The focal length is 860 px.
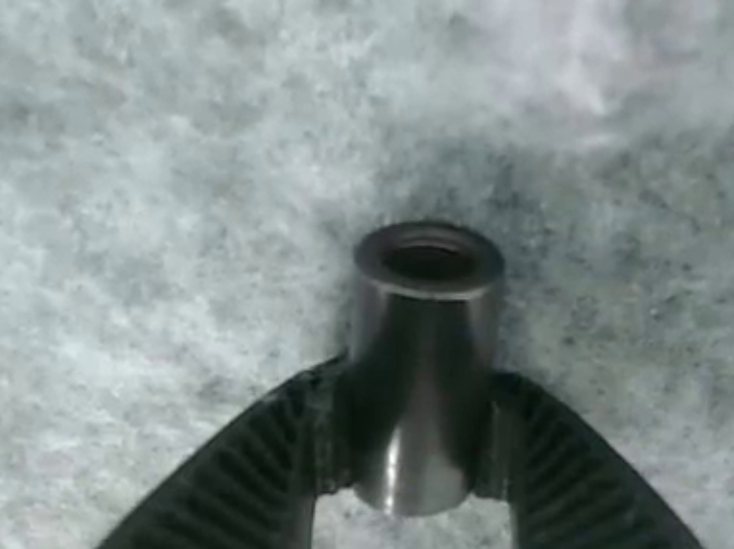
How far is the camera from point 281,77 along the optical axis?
104 mm

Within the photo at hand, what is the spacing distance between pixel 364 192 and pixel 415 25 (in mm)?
22

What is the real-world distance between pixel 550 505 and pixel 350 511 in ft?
0.14

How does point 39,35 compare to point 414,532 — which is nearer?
point 39,35

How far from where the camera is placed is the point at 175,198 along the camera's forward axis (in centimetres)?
11.2

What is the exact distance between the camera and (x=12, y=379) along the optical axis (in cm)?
12.7

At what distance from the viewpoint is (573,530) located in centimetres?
9.2

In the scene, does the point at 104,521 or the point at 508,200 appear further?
the point at 104,521

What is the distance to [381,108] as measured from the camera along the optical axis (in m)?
0.10

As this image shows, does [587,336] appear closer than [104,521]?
Yes

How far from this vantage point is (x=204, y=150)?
109mm

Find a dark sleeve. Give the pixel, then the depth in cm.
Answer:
(425, 302), 9.5 cm

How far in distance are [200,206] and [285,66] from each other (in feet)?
0.07

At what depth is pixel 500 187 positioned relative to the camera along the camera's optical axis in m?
0.11

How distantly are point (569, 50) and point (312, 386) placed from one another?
0.05 meters

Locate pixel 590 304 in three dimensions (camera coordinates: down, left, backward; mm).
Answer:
(4, -29, -111)

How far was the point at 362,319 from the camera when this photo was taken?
0.10 m

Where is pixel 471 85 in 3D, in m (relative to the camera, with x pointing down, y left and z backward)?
(-0.022, -0.012, -0.101)
